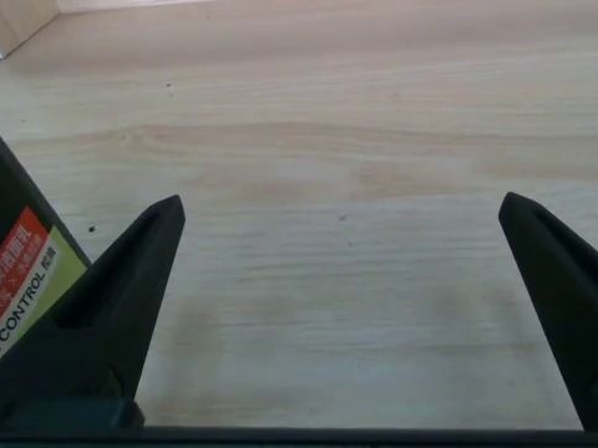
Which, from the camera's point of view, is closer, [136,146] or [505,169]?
[505,169]

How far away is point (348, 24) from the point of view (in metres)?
0.320

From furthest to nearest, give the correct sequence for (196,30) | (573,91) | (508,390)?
(196,30), (573,91), (508,390)

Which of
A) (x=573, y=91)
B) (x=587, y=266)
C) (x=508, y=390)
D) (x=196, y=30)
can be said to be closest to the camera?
(x=587, y=266)

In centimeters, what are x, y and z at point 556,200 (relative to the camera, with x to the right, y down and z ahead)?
(10.8, -1.0, 16.7)

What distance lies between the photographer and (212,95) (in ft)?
0.857

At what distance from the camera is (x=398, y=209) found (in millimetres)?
172

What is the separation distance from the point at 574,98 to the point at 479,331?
0.165 meters

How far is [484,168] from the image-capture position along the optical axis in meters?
0.185

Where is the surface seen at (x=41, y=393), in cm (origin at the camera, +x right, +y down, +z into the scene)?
(-4.0, 2.7, 6.5)

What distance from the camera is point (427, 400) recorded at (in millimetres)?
117

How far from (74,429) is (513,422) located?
10.9 cm

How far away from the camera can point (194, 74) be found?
286mm

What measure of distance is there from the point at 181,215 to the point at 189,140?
0.383ft

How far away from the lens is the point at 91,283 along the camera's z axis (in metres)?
0.086

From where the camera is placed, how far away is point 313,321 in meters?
0.139

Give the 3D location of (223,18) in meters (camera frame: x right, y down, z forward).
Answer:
(-0.066, -0.180, 0.356)

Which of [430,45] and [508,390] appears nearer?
[508,390]

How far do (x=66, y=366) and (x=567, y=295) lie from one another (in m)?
0.099

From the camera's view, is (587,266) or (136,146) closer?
(587,266)

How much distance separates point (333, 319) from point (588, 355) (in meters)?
0.076

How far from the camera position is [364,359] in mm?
128

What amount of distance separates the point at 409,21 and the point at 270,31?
0.356 feet
